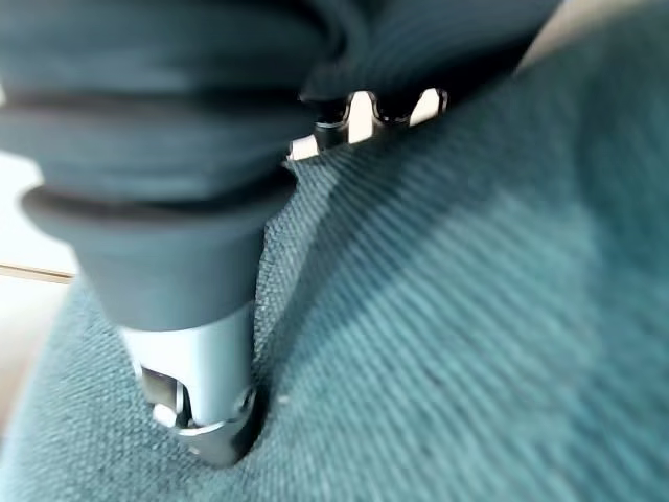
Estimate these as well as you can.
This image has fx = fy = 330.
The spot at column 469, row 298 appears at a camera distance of 65 millimetres.
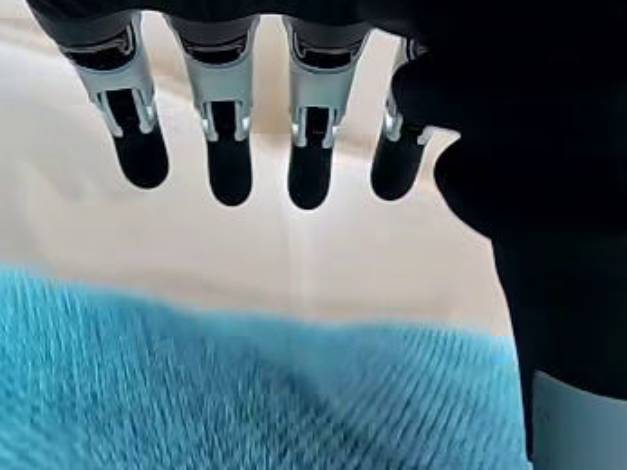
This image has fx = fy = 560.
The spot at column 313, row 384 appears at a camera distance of 115 millimetres.
